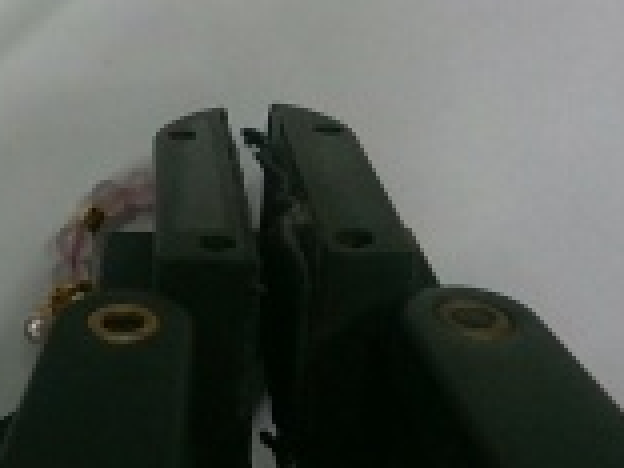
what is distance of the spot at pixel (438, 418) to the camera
66 mm

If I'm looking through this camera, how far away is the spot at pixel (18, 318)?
108 mm

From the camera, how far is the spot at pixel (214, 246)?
77 mm

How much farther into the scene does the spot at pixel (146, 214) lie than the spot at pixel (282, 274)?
30 mm

